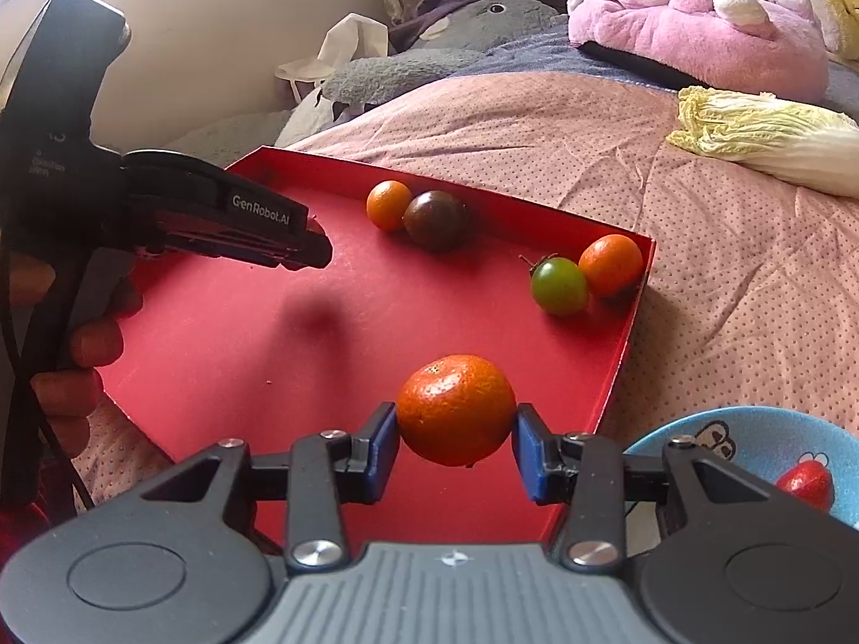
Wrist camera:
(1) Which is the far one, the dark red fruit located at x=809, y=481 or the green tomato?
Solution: The green tomato is deeper.
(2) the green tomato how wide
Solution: My estimate is 3 cm.
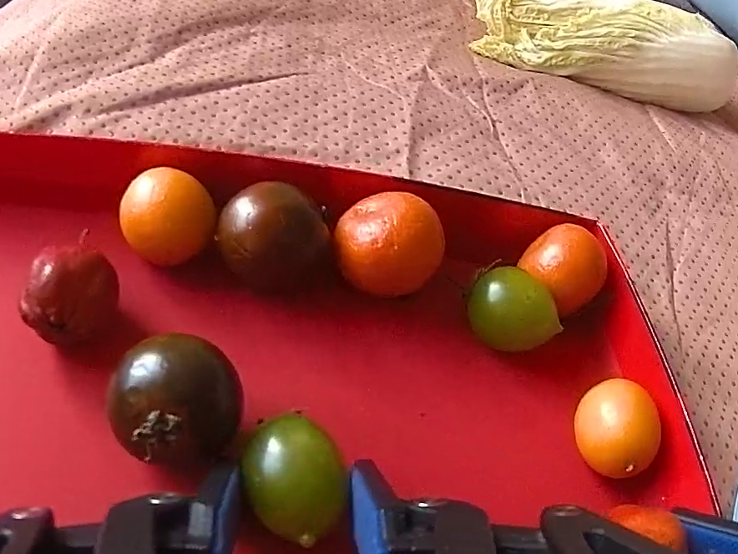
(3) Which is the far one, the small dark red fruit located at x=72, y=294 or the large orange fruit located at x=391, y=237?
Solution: The large orange fruit is deeper.
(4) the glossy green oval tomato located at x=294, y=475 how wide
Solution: My estimate is 3 cm.
